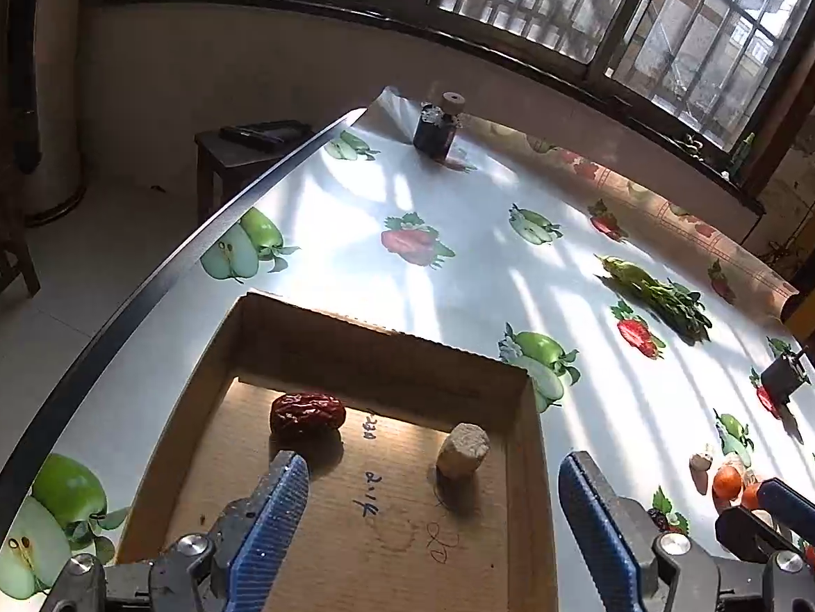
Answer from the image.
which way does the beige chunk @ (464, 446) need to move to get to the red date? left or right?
Left
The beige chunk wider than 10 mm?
Yes
